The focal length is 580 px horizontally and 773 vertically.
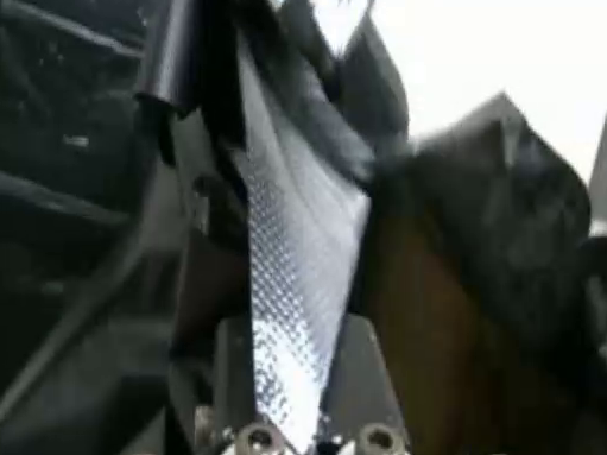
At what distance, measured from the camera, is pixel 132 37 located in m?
0.314

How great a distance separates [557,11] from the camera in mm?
565

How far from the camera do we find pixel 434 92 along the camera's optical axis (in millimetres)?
508

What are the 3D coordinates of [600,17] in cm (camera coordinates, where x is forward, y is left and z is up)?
(59.8, -27.6, 14.6)

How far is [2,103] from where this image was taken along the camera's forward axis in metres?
0.295

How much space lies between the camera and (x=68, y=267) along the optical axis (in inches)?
12.80

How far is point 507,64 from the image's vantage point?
547mm

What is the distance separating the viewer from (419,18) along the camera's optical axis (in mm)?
483

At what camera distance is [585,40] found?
23.37 inches

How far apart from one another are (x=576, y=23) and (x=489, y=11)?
113mm

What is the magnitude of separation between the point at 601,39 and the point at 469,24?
0.572 ft

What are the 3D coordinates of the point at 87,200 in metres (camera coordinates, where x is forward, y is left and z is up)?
(0.322, 0.123, 0.012)

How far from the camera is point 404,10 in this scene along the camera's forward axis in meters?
0.473

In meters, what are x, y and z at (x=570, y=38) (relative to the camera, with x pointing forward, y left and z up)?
(0.582, -0.244, 0.128)
